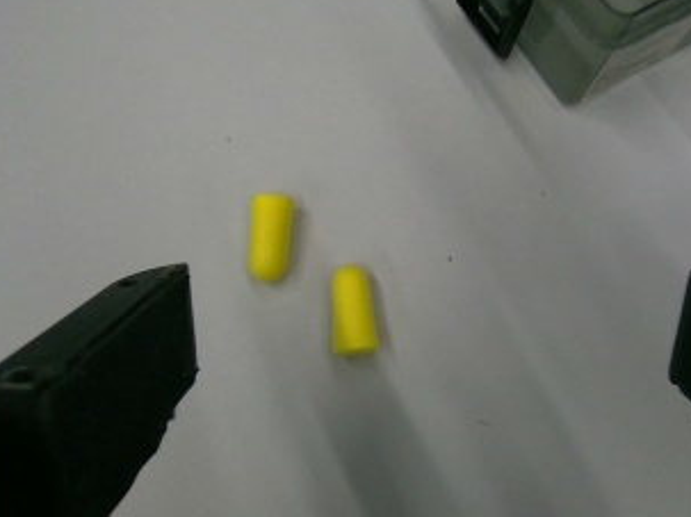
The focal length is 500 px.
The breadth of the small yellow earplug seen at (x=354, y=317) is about one centimetre.
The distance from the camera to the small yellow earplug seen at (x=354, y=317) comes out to thirteen centimetres.
